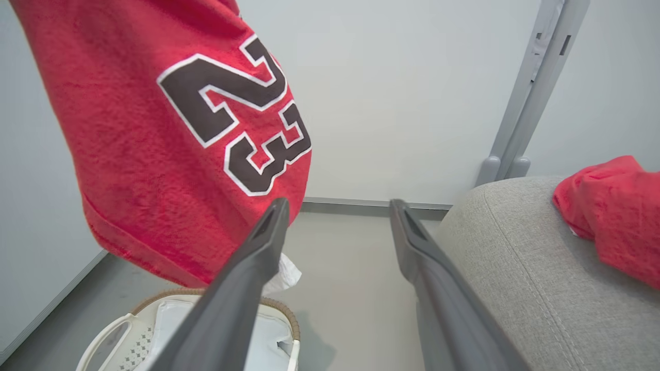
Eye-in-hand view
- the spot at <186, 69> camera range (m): 0.14
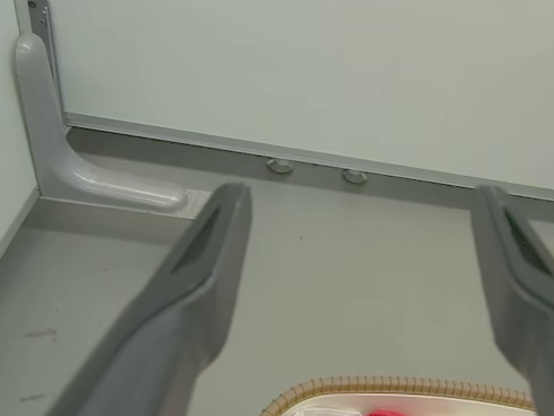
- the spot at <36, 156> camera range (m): 0.59
